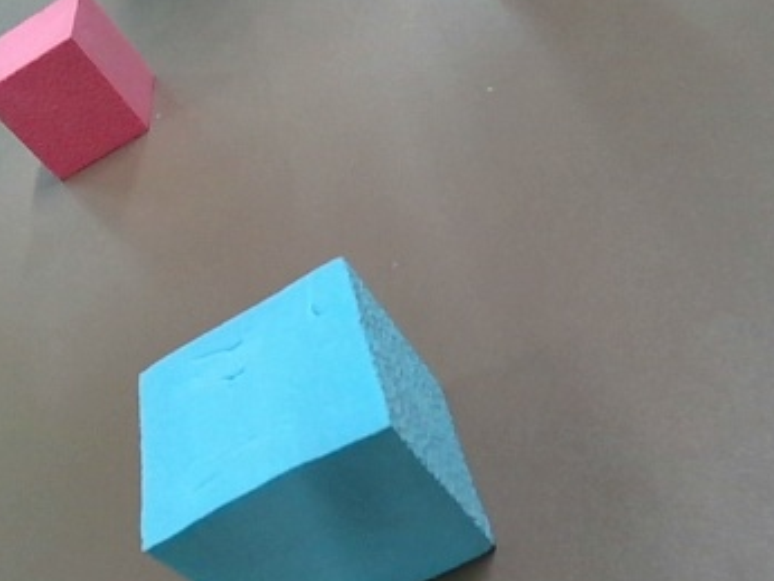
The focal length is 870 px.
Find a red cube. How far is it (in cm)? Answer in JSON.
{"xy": [70, 83], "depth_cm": 43.0}
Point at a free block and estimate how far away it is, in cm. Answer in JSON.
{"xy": [307, 452], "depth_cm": 18.4}
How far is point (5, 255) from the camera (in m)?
0.449
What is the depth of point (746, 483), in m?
0.201
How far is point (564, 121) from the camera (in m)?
0.309
